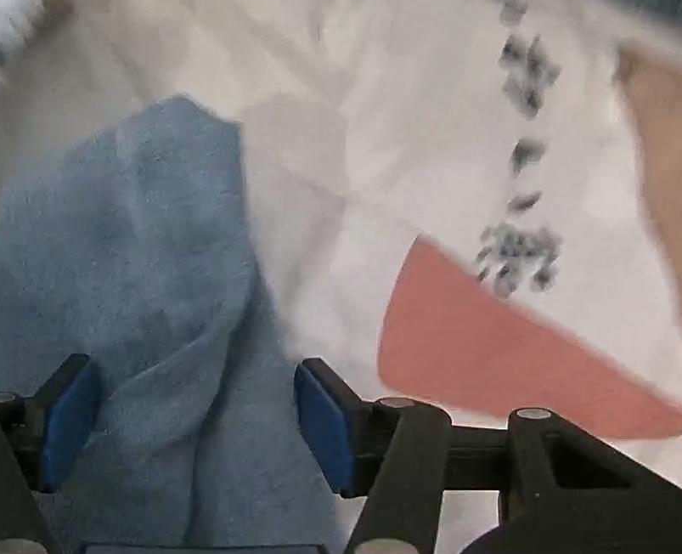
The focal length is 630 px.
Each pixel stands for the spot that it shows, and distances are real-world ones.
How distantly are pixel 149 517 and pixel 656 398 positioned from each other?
142 mm

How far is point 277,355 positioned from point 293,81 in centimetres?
8.5

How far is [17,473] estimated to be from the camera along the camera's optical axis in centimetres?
6.7

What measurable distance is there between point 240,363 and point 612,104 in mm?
135

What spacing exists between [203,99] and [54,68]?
0.176 feet

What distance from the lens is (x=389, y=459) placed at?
0.082m

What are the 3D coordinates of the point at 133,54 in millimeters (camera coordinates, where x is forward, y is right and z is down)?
(185, -65, -72)

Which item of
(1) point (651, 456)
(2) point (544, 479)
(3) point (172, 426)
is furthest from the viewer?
(1) point (651, 456)

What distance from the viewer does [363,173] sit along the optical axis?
7.08 inches

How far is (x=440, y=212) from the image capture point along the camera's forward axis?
17.7 centimetres

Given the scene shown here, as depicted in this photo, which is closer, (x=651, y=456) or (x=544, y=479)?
(x=544, y=479)

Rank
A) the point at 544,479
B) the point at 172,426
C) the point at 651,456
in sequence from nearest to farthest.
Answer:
the point at 544,479 < the point at 172,426 < the point at 651,456

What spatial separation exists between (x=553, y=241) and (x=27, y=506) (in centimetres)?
15.2

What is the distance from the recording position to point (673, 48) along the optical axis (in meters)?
0.179

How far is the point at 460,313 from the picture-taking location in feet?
0.567

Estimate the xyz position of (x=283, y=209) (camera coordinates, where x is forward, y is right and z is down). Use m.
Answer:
(0.178, -0.016, -0.019)

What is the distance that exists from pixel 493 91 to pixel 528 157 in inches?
0.88

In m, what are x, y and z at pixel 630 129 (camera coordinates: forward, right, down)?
(0.177, 0.092, -0.043)

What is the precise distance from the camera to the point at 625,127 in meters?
0.177

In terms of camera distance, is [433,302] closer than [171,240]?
No

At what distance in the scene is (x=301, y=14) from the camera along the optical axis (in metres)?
0.185

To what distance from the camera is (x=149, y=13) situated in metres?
0.186

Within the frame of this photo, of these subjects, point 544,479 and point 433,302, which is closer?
point 544,479
